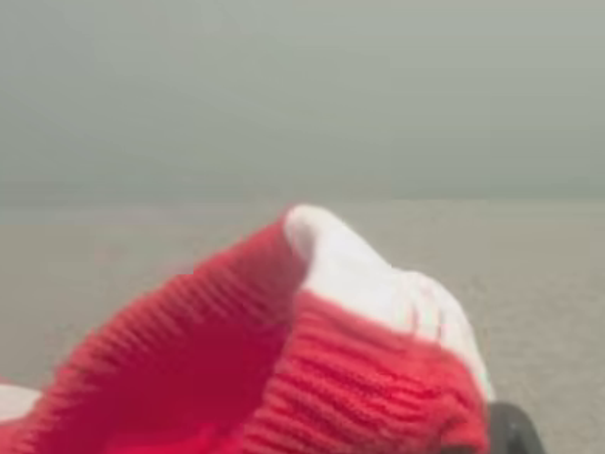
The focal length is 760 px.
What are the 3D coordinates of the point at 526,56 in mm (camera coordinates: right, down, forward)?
(200, -154, 697)

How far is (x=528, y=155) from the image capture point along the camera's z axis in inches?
29.57

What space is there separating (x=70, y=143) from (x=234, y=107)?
0.14 metres

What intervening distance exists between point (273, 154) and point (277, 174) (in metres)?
0.02

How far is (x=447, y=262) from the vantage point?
1.186 ft

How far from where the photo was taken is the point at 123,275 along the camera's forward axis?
352 millimetres

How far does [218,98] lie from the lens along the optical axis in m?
0.70

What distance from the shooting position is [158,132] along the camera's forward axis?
2.342 ft

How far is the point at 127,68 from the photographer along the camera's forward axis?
68.2cm

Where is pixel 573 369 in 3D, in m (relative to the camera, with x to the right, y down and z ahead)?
(0.108, 0.057, 0.294)

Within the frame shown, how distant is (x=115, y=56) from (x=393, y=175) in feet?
0.83

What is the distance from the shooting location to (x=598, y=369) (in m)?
0.29

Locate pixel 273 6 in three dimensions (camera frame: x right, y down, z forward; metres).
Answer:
(-0.019, -0.170, 0.663)

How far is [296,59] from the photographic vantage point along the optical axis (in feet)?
2.25

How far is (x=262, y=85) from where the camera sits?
2.285 feet
